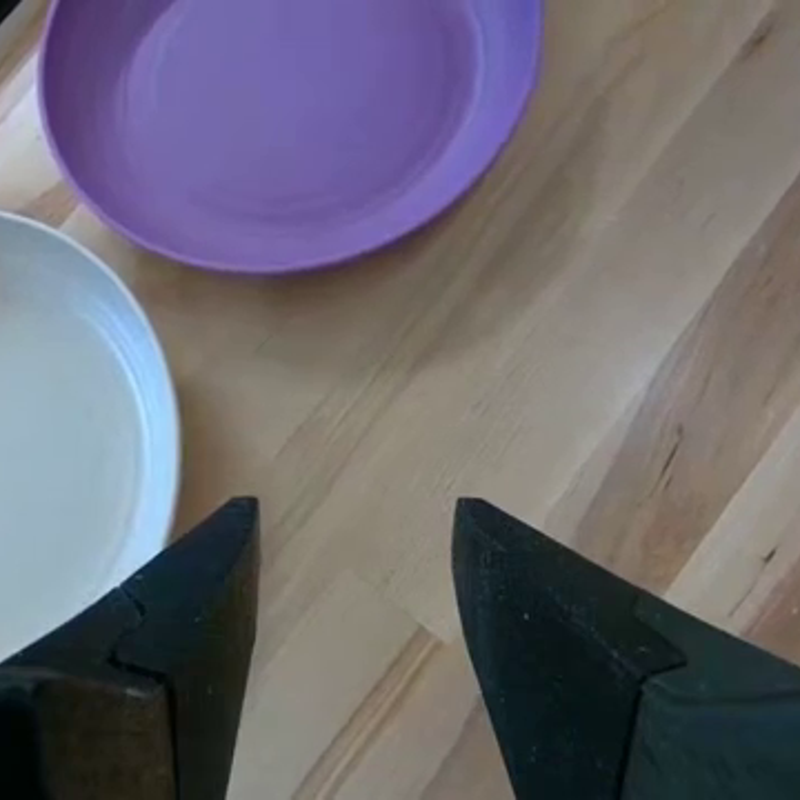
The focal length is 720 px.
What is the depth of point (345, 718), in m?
0.241
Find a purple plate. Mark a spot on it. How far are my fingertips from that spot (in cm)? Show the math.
Where the fingertips would meet: at (366, 532), depth: about 11.0 cm
Purple plate: at (274, 130), depth: about 29.1 cm
Forward = object depth - fingertip depth = 29.1 - 11.0 = 18.1 cm
Right of the fingertips: about -2.0 cm
Down from the fingertips: about -13.1 cm
Total distance = sqrt(forward^2 + right^2 + down^2) = sqrt(18.1^2 + (-2.0)^2 + (-13.1)^2) = 22.4 cm
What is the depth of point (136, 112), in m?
0.298
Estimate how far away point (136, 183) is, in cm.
28.5
